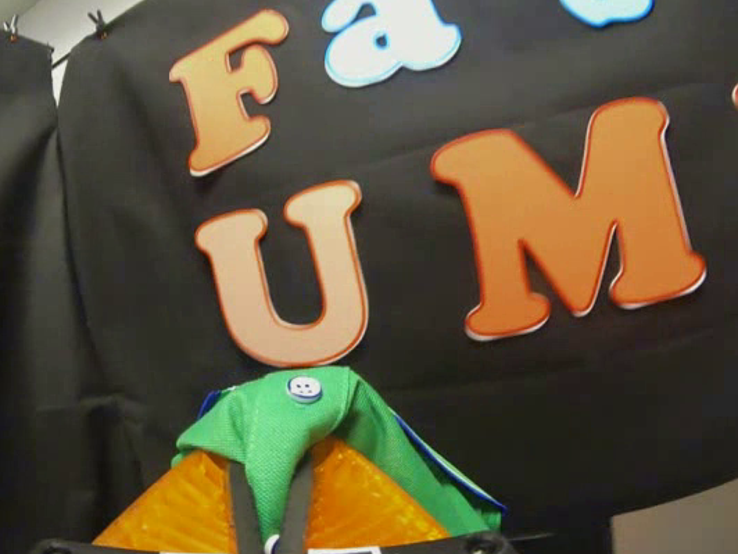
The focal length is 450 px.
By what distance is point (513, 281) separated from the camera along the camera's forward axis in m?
0.654

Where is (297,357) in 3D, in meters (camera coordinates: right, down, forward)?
(-0.121, 0.163, 0.782)

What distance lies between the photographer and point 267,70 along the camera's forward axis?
0.777 meters

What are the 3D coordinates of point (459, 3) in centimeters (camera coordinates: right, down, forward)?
(18.7, -52.5, 64.1)

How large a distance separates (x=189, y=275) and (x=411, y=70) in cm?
61.0

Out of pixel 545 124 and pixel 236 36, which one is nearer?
pixel 545 124

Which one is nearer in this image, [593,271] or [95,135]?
[593,271]

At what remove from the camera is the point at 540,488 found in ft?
2.127

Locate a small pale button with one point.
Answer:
[305,386]

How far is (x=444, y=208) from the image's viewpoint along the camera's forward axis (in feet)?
2.240

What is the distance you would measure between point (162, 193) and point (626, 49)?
947 mm

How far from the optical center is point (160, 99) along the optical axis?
34.38 inches

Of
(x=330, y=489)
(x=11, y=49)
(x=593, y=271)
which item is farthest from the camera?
(x=11, y=49)

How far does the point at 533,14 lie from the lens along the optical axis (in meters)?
0.600

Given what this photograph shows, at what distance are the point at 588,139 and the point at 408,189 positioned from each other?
30.2cm

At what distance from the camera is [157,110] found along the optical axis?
87.9 cm

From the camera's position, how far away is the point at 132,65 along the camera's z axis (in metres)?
0.903

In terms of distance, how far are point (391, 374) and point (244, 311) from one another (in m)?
0.301
